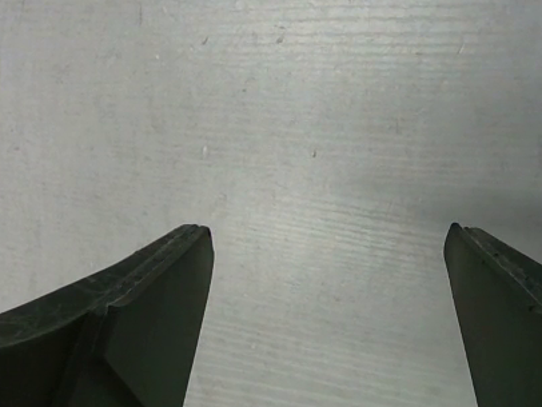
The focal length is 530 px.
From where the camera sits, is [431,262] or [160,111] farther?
[160,111]

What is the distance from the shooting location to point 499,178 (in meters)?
0.205

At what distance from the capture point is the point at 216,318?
0.889 ft

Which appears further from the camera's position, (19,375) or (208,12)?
(208,12)

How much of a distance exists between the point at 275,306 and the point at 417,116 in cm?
11.2

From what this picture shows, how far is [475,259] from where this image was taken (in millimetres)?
119

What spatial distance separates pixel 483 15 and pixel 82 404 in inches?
7.41

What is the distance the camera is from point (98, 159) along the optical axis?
0.908 feet

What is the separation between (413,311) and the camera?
9.14 inches

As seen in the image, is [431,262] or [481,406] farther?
[431,262]

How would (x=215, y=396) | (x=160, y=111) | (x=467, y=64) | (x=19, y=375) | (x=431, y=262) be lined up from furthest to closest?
(x=215, y=396)
(x=160, y=111)
(x=431, y=262)
(x=467, y=64)
(x=19, y=375)

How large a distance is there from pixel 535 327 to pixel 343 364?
0.175 meters

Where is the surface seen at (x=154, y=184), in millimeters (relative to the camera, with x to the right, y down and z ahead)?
(-57, -10, 268)

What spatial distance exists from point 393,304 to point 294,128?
90mm

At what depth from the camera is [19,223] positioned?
0.306m

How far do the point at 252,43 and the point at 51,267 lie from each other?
0.557 feet

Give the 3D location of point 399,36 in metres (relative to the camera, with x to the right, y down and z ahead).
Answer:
(0.053, -0.069, 0.207)

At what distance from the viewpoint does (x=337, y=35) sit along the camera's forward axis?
217 mm

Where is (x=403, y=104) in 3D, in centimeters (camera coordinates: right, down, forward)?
(5.6, -4.1, 21.3)

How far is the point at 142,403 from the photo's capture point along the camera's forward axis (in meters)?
0.103

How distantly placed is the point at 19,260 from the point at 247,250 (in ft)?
0.462

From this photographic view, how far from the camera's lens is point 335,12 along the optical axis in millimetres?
215

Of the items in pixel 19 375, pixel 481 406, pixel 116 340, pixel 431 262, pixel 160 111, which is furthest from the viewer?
pixel 160 111
